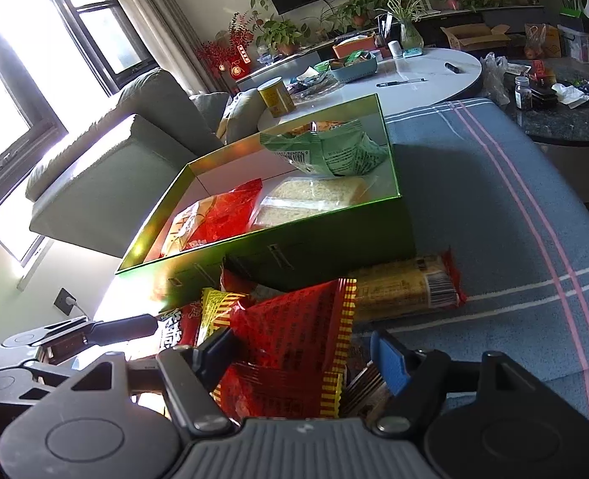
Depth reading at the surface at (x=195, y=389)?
0.067m
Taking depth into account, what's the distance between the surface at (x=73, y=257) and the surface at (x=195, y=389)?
1.325m
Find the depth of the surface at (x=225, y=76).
2.140m
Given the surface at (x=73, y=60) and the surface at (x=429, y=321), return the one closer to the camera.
the surface at (x=429, y=321)
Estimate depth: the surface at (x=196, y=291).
0.263m
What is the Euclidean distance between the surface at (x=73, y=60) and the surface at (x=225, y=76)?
1.189m
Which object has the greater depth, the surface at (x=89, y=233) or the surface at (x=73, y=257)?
the surface at (x=73, y=257)
